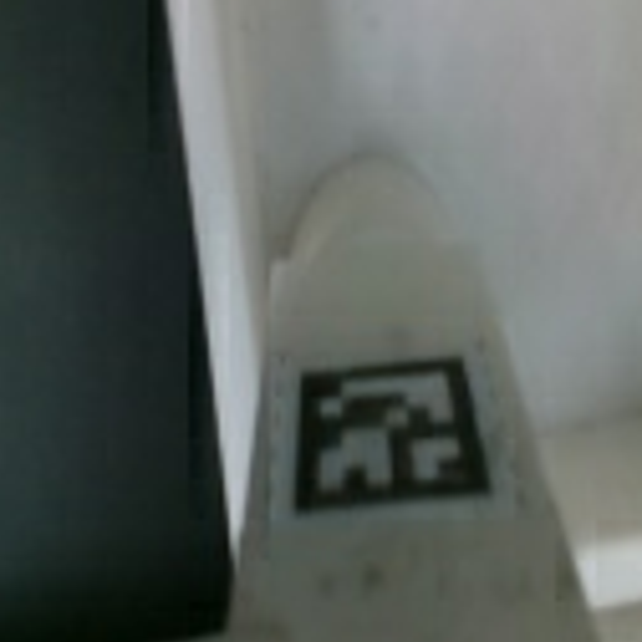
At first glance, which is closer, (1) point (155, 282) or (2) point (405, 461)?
(2) point (405, 461)

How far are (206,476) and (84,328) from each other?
0.090 feet

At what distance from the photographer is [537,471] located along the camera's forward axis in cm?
8.0

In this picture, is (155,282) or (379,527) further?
(155,282)

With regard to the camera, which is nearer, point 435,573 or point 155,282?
point 435,573

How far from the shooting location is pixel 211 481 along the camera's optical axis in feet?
0.514

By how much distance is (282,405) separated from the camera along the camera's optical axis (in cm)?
9.3

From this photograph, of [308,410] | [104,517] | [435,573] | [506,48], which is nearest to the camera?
[435,573]

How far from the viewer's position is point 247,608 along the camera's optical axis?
0.071 meters

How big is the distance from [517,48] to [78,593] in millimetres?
102

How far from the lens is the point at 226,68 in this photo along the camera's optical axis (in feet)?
0.382

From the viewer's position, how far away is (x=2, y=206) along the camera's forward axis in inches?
5.74

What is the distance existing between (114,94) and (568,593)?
0.100 meters

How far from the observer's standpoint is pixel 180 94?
0.112 meters

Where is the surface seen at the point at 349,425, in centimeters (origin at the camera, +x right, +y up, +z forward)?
(0.3, -0.6, 8.8)

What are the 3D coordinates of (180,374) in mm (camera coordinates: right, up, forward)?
(-26, -6, 152)

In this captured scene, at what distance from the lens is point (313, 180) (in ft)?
0.463

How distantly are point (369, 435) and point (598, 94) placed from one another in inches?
2.88

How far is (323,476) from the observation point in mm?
83

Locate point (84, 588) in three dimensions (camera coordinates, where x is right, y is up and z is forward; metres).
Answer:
(-0.047, -0.030, 0.162)

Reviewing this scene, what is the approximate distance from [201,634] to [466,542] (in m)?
0.100

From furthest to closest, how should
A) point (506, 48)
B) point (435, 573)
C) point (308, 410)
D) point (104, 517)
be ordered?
1. point (104, 517)
2. point (506, 48)
3. point (308, 410)
4. point (435, 573)

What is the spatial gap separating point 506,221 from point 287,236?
0.039 metres
